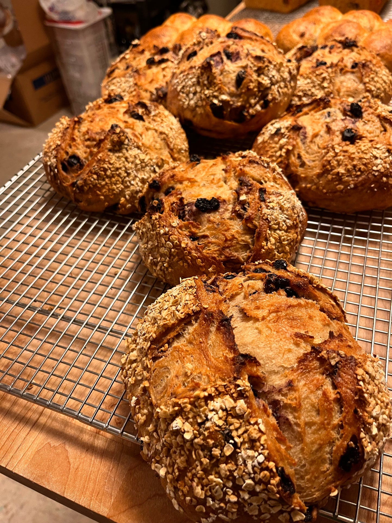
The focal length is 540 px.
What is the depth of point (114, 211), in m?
0.661
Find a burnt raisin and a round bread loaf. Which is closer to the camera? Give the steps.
Burnt raisin: at (350, 455), depth ~ 40.9 cm
Round bread loaf: at (218, 217), depth ~ 54.4 cm
Comparison: 40.9 < 54.4
Closer to the camera: burnt raisin
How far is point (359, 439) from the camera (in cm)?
41.4
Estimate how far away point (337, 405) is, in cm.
42.2
